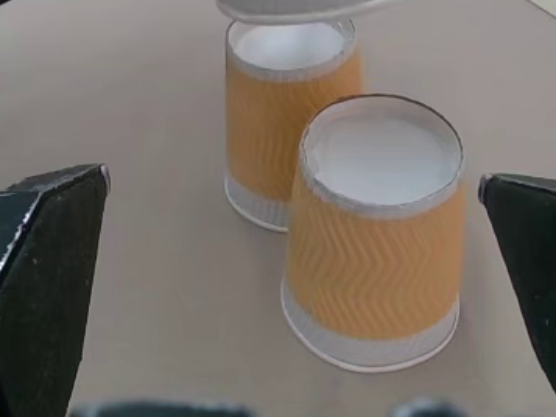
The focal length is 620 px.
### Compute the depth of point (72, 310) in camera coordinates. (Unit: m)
0.082 m

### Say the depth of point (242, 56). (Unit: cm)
23.4 cm

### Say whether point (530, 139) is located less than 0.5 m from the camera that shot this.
yes

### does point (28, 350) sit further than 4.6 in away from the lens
no

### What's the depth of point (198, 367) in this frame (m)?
0.240 m

